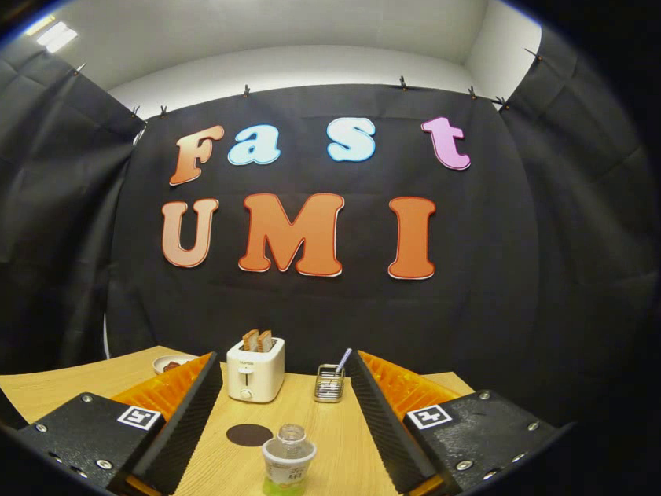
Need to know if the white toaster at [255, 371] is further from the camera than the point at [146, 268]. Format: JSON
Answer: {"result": false}
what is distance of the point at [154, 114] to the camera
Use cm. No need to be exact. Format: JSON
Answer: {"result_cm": 122}
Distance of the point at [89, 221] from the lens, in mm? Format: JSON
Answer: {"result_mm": 795}
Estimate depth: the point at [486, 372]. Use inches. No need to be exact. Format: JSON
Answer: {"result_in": 26}
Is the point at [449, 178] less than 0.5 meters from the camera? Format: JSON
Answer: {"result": false}
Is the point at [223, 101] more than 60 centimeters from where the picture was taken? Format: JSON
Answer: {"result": true}
